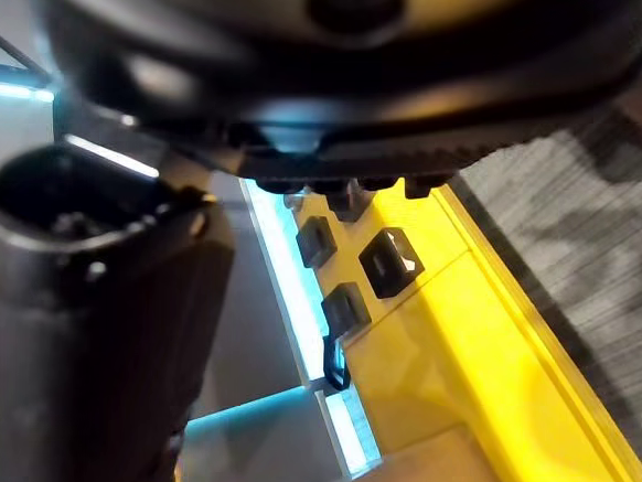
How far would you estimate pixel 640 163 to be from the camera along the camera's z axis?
0.554 metres

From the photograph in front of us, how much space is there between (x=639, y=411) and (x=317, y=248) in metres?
0.713

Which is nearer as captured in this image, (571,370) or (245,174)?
(245,174)

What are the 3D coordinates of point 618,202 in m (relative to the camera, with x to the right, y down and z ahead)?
(0.515, -0.066, 0.580)

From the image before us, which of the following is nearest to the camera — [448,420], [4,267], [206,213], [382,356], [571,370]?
[4,267]

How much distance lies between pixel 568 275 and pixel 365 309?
405 mm

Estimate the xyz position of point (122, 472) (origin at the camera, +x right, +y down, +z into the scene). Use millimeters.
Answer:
(-37, 43, 60)

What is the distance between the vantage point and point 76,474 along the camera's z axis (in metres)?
0.053

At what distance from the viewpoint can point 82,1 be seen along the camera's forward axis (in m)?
0.045

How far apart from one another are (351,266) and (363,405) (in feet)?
1.085

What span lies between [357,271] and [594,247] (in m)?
0.451

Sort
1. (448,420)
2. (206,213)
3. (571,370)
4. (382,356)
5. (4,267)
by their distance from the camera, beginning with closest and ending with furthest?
1. (4,267)
2. (206,213)
3. (571,370)
4. (448,420)
5. (382,356)

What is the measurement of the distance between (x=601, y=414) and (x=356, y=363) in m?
0.469

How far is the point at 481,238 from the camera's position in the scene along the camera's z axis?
1.837ft

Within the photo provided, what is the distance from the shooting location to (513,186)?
728 millimetres

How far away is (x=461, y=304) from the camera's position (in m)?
0.574

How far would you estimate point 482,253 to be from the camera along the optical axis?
54.5cm

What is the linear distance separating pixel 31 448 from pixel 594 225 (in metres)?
0.782

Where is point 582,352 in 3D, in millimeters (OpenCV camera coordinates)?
(495, 211, 623)

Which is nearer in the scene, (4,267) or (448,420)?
(4,267)

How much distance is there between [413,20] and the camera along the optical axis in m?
0.043

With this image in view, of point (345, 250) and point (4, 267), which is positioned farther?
point (345, 250)

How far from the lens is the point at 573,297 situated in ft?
2.093
